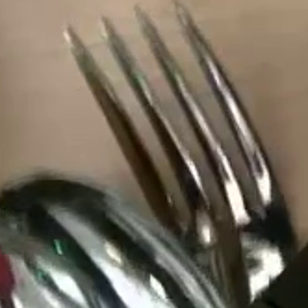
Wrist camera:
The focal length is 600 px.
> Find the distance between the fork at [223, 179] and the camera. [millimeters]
About 125 mm
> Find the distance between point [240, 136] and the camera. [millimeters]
About 124 mm
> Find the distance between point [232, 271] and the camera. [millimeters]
About 124 mm
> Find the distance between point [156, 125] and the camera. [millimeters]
About 130 mm
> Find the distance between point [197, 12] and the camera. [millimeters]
About 127 mm
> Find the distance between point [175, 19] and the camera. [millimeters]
About 128 mm
